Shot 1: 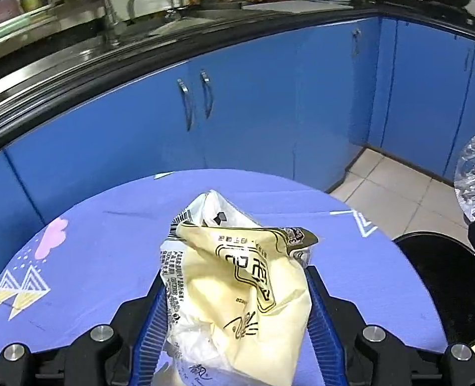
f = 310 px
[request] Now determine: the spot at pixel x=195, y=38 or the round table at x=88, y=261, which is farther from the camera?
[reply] The spot at pixel x=195, y=38
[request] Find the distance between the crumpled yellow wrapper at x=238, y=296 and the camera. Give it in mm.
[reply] 91 millimetres
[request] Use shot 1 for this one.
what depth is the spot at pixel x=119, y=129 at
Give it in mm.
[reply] 507 millimetres
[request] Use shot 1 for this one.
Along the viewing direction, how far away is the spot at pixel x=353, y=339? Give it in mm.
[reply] 71 millimetres
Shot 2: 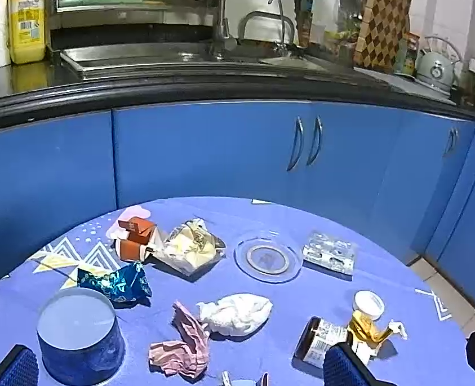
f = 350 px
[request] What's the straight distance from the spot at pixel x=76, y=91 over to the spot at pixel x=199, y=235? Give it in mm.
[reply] 255 millimetres
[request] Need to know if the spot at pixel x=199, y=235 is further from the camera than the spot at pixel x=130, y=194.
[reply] Nope
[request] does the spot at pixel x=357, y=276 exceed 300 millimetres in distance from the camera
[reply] Yep
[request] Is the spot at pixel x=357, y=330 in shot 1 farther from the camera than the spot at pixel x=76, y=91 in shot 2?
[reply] Nope
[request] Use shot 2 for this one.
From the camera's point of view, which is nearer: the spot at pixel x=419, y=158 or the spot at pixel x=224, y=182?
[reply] The spot at pixel x=224, y=182
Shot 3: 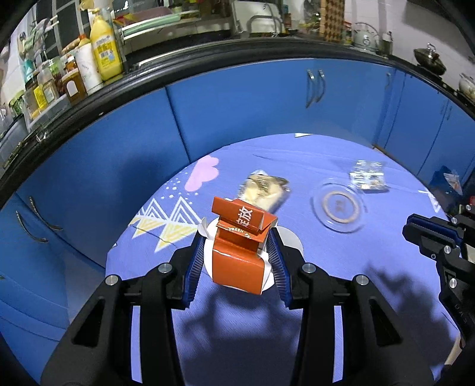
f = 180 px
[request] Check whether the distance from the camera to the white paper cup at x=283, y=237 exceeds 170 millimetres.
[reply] Nope
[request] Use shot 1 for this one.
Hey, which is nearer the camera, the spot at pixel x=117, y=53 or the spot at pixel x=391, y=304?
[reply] The spot at pixel x=391, y=304
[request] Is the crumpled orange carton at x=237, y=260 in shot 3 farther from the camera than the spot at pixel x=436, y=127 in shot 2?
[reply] Nope
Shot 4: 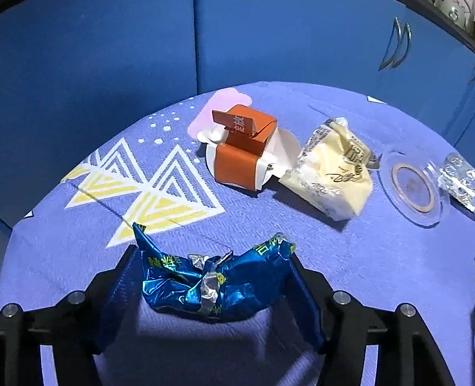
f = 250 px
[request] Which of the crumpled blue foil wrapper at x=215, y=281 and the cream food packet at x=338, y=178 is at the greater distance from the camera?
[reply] The cream food packet
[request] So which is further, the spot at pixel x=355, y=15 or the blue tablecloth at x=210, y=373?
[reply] The spot at pixel x=355, y=15
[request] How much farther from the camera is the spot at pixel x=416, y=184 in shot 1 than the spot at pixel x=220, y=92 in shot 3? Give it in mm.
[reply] 1039 millimetres
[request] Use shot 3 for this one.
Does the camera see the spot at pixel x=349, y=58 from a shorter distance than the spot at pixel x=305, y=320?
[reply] Nope
